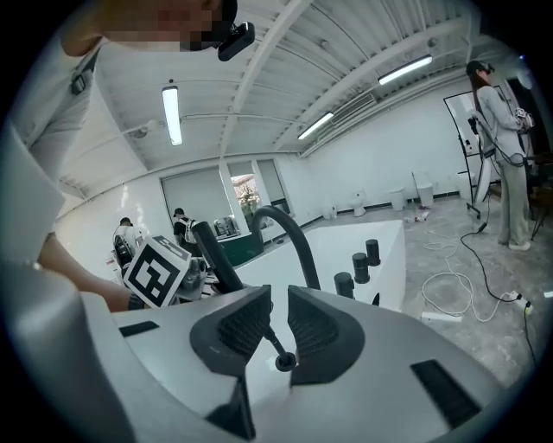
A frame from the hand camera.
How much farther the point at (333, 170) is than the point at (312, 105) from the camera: 178 centimetres.
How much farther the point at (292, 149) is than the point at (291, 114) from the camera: 173 centimetres.
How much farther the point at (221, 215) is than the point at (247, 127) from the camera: 77 centimetres.
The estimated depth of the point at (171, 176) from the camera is 267 centimetres.
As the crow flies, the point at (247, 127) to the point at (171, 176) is 227 centimetres.
